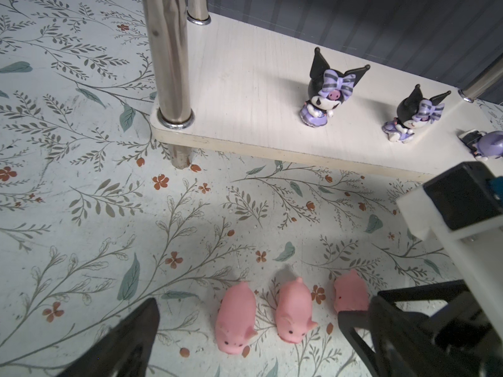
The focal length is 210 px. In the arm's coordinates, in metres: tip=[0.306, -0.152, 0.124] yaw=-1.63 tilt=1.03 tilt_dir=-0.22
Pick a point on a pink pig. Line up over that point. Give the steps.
Pink pig: pixel (295, 324)
Spot straight below the gripper: (233, 318)
Gap right in the image ~ 0.052 m
Gap up in the image ~ -0.005 m
Image right, in the arm's axes = (cos(yaw), sin(yaw)) = (cos(-1.63), sin(-1.63)) = (-0.059, -0.998)
Image up, in the arm's axes = (-sin(yaw), cos(yaw)) = (0.998, -0.059)
Move = gap right * image right + gap up * image up = 0.052 * (-0.059, -0.998) + (-0.005) * (0.998, -0.059) = (-0.008, -0.052) m
Goal = tip + move = (0.306, -0.152) + (-0.008, -0.052) = (0.298, -0.204) m
Length of the move = sqrt((-0.008)**2 + (-0.052)**2) = 0.053 m
Lined up to begin with (within 0.02 m)? 0.053 >= 0.02, so no
